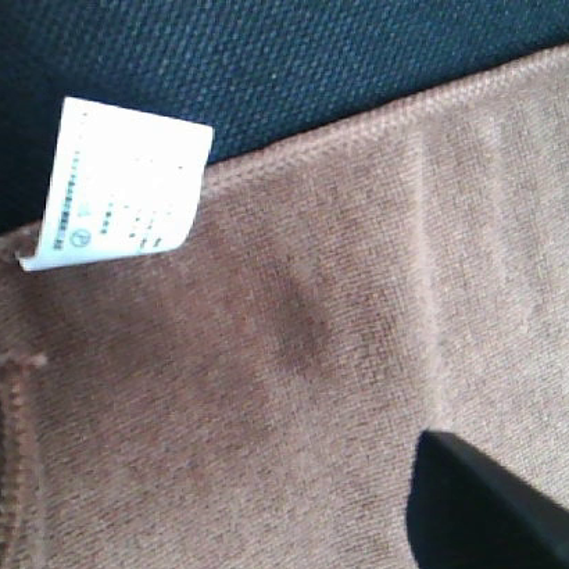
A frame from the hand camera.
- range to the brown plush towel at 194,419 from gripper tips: 0.02 m
